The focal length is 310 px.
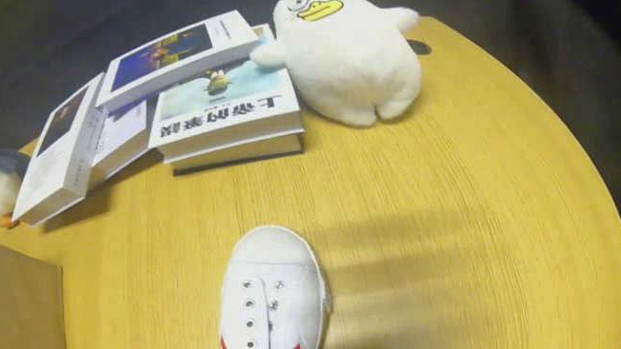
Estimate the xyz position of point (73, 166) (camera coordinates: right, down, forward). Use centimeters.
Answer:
(-29.1, -2.9, 31.5)

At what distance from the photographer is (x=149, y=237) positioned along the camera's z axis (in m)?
0.32

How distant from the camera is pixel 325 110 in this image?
14.34 inches

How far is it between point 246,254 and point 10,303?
0.28 meters

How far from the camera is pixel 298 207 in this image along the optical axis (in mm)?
317

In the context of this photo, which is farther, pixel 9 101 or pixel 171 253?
pixel 9 101

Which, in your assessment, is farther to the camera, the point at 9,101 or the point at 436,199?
the point at 9,101

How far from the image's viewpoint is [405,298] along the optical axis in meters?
0.25

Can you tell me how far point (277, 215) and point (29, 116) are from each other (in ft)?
2.47

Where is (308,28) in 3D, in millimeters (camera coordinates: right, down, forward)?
(10, -175, 292)

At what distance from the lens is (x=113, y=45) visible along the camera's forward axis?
521mm

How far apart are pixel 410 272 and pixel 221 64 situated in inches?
14.02

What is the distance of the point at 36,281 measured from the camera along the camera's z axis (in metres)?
0.26

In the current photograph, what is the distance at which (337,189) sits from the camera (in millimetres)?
323

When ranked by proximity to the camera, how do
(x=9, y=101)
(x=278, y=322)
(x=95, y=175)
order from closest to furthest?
(x=278, y=322) < (x=95, y=175) < (x=9, y=101)

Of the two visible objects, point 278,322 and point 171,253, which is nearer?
point 278,322

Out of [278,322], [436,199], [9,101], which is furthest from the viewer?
[9,101]

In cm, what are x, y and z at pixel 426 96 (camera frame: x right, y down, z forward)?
(16.0, -12.7, 39.4)

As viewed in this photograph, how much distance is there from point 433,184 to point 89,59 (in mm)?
695

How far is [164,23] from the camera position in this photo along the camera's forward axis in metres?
0.52

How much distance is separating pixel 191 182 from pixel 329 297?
0.742 ft

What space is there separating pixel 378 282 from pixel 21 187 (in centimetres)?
53.1

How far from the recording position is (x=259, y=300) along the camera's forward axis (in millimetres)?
217
